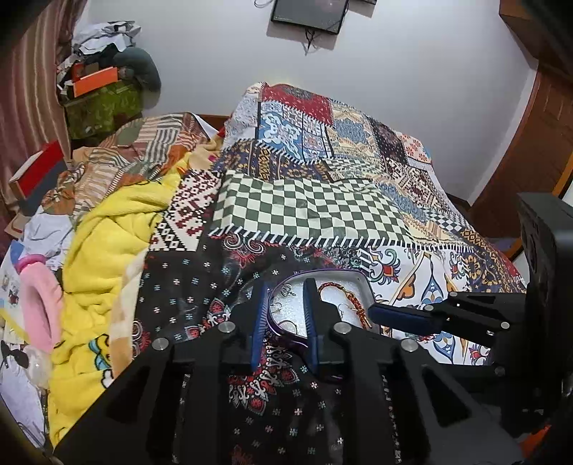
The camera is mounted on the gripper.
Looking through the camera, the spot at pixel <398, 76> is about 106.2 cm away.
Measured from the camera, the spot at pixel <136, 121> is 72.4 cm away.
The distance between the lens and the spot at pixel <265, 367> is 15.0 cm.
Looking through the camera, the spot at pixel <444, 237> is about 29.9 cm away.
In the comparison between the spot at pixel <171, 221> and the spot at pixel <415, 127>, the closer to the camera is the spot at pixel <171, 221>.
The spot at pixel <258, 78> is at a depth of 114.0 cm.
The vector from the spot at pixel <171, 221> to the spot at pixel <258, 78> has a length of 131.0 cm.
